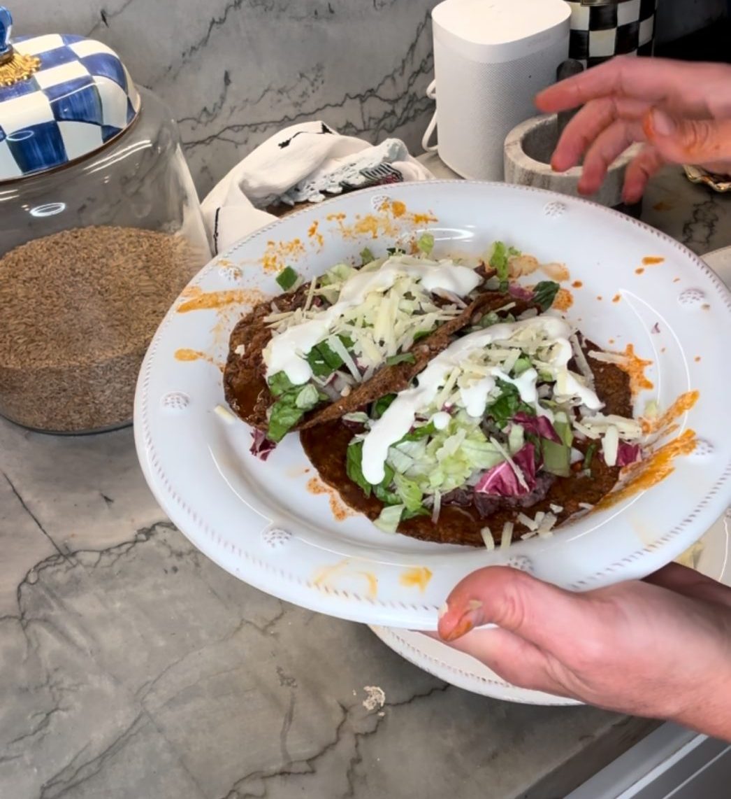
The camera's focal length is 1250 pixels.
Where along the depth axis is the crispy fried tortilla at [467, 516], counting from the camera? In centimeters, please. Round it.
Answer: 62
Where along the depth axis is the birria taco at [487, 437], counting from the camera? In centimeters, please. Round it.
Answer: 63
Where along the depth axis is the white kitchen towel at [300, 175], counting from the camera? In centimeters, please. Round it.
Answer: 88
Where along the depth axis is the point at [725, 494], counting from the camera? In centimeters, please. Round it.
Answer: 57
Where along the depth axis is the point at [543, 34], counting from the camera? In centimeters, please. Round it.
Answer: 84
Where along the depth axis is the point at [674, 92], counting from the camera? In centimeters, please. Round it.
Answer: 72
